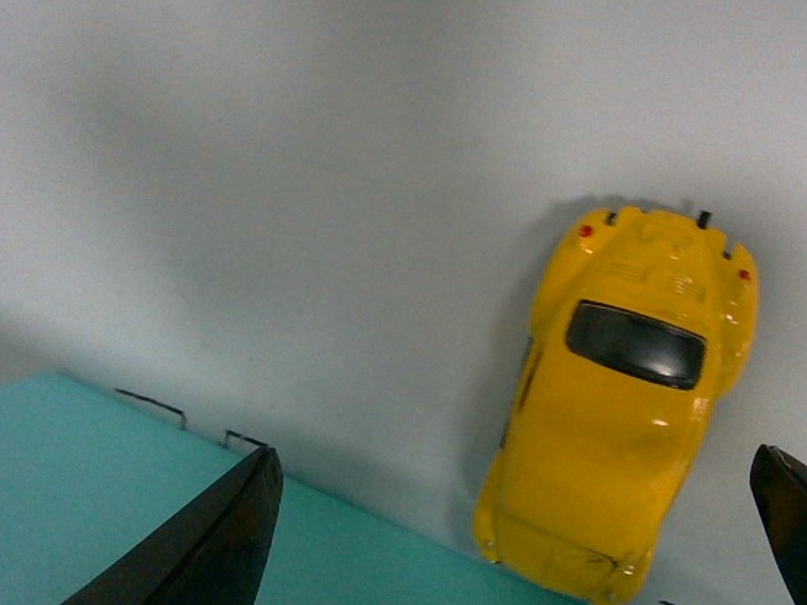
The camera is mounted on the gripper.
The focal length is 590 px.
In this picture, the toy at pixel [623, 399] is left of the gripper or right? right
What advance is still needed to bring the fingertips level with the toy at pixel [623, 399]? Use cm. 1.0 centimetres
